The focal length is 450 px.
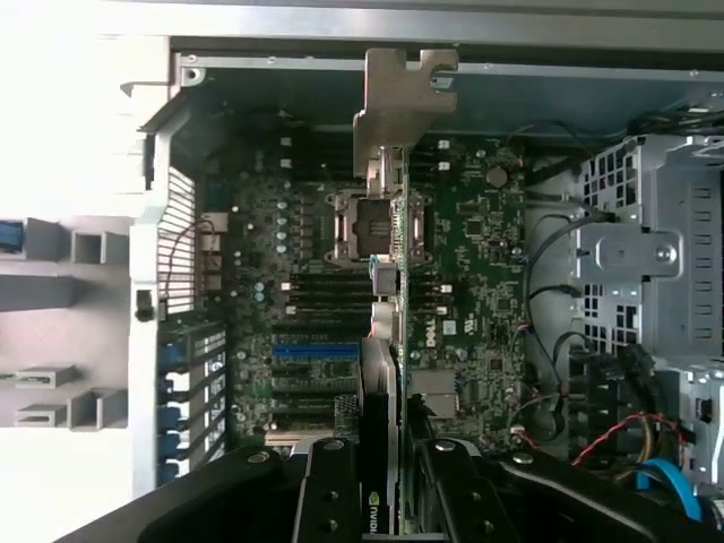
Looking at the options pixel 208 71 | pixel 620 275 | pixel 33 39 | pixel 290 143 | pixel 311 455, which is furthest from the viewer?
pixel 33 39

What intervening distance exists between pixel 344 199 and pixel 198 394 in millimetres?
213

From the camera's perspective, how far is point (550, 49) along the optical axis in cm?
28.7

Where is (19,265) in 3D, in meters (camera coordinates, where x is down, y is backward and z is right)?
(-0.011, -0.425, -0.330)

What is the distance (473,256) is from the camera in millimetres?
430

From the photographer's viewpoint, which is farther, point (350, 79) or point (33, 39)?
point (33, 39)

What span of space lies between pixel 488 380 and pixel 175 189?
0.33 metres

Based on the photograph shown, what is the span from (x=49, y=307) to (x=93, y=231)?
8.1 centimetres

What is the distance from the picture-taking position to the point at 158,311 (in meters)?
0.28

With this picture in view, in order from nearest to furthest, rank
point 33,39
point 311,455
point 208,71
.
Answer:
point 311,455
point 208,71
point 33,39

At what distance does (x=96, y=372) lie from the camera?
0.43m

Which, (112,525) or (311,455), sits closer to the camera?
(112,525)

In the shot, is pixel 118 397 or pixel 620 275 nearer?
pixel 620 275

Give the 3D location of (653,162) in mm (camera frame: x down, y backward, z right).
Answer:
(-93, -359, 238)

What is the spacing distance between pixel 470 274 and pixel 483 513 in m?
0.36

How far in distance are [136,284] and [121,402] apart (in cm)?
21.1

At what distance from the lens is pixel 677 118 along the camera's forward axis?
353 millimetres

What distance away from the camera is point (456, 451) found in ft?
0.34

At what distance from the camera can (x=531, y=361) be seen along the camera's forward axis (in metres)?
0.44

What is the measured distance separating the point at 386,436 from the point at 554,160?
406 millimetres

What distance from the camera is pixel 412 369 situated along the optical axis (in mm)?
426

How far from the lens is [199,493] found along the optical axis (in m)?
0.08

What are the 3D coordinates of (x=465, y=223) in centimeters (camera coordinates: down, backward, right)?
(-5.1, -43.0, 10.1)
